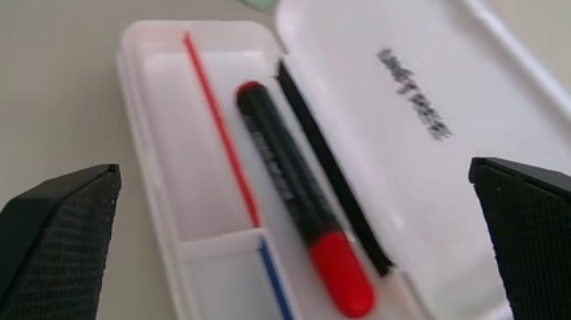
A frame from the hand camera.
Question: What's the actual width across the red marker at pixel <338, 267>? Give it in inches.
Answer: 0.7 inches

